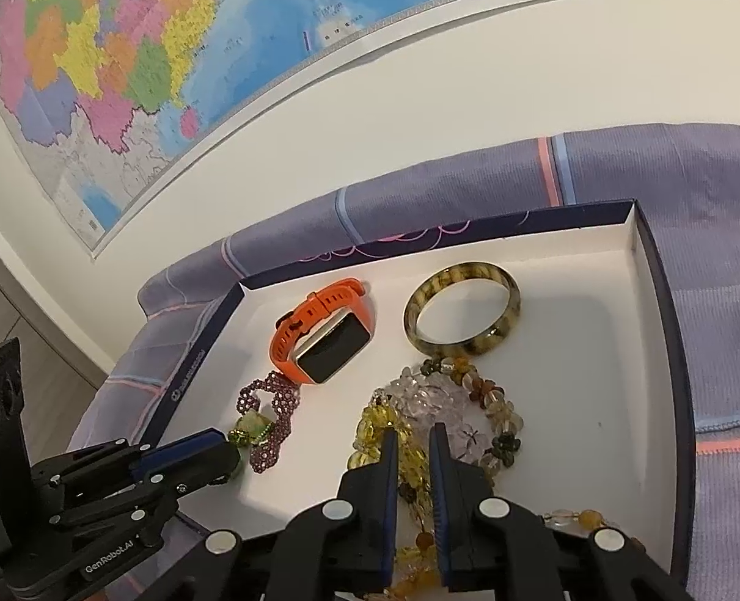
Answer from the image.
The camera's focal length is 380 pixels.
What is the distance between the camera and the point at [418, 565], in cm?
10.5 cm.
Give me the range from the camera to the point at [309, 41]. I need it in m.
Approximately 0.227 m.
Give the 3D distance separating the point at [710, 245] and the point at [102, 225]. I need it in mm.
Roughly 750 mm in a straight line.
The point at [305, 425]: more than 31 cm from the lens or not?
Nope
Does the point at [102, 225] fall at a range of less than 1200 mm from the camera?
Yep
